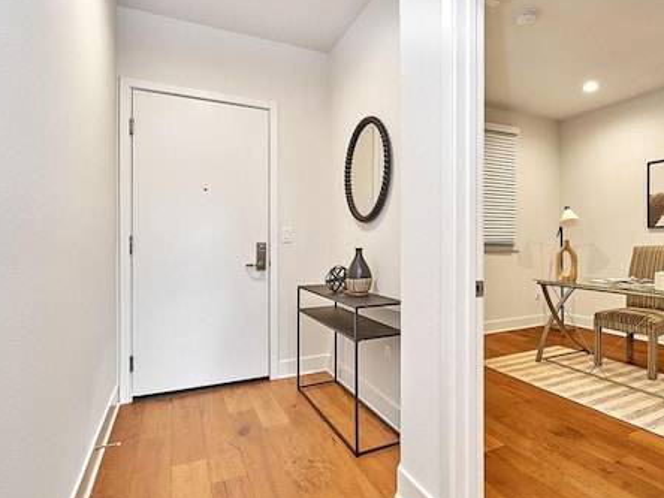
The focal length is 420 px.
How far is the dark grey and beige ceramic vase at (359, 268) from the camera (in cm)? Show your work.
Endpoints: (359, 247), (359, 295)
Physical size ≈ 29.1 cm
Size in pixels = 295 - 247 = 48 px
Distance from the camera = focal length · physical size / size in pixels = 420 · 29.1 / 48 = 254.6 cm
